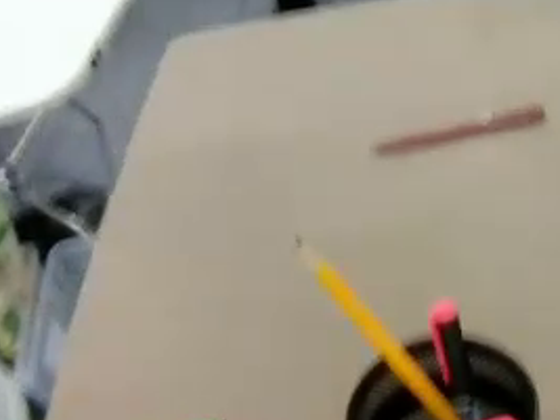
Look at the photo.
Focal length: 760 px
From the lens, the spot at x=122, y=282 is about 56.7 cm away.
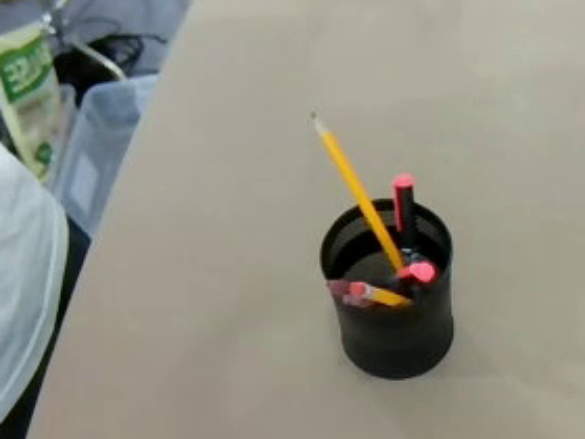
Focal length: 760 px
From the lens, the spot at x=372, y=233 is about 49.8 cm away.
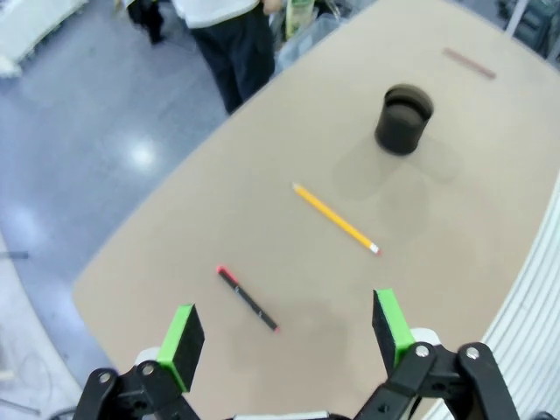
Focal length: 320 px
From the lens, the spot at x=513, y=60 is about 58.8 cm away.
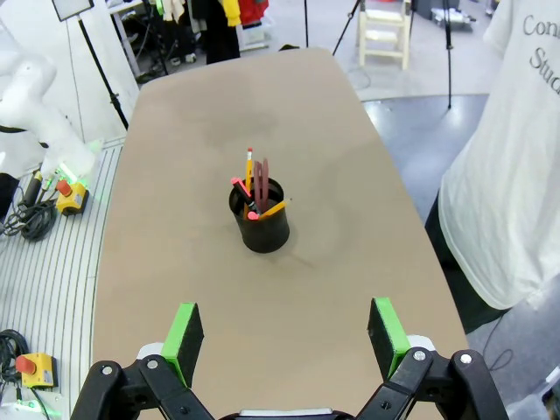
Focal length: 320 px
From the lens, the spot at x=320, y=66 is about 83.7 cm away.
